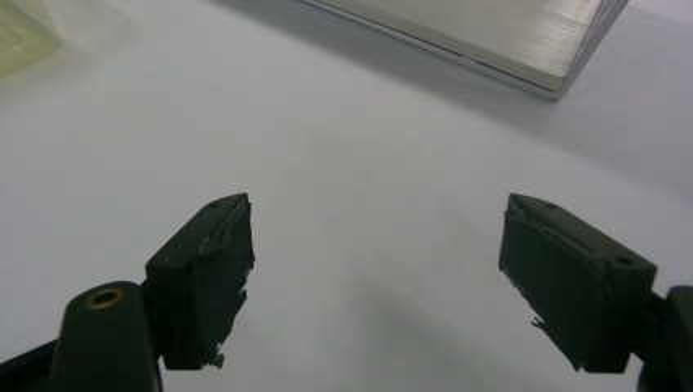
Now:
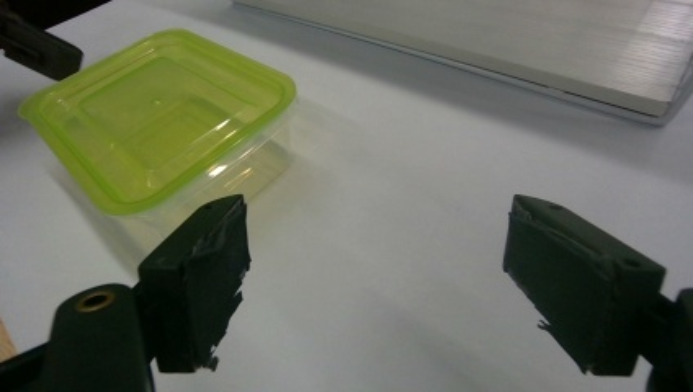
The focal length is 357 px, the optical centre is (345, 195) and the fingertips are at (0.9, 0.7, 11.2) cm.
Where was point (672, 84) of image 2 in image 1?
[567, 61]
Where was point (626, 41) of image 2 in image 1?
[532, 18]
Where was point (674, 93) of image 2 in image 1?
[568, 70]
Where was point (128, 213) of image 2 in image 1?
out of view
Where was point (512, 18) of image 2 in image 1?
out of view
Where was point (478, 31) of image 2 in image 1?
out of view
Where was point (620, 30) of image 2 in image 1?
[528, 7]
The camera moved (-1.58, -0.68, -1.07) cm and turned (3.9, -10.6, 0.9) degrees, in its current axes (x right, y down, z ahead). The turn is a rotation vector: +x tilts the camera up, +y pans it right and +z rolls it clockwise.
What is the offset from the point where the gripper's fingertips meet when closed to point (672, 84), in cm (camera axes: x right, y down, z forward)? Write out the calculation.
Match in image 1: (567, 61)
Lens distortion: small
Without the rotation = (567, 61) rotated by (-3.9, 10.6, -0.9) degrees = (662, 66)
Shift in y = 66 − 84 = -18 px
Pixels from centre = 66 − 195 = -129 px
Depth = (focal length × move down − pixels from centre × move ahead) ÷ shift = (357 × (-0.68) − (-129) × (-1.07)) ÷ (-18) = (-242.76 − 138.03) ÷ (-18) = -380.79 ÷ (-18) = 21.2 cm
Right of the camera ≈ 19.6 cm
Down from the camera ≈ -6.7 cm
From the fingertips = (right, down, depth) − fingertips = (19.6, -6.7, 21.2) − (0.9, 0.7, 11.2) = (18.7, -7.4, 10.0) cm
If I closed now, would that point be between the fingertips? no
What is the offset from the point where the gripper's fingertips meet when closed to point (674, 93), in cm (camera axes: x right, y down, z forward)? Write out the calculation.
Match in image 1: (568, 70)
Lens distortion: small, but the point shifts too little to triangulate reliably
Depth by eye ≈ 19.7 cm
Right of the camera ≈ 18.3 cm
Down from the camera ≈ -5.7 cm
From the fingertips = (right, down, depth) − fingertips = (18.3, -5.7, 19.7) − (0.9, 0.7, 11.2) = (17.4, -6.4, 8.5) cm
If I closed now, would that point be between the fingertips? no
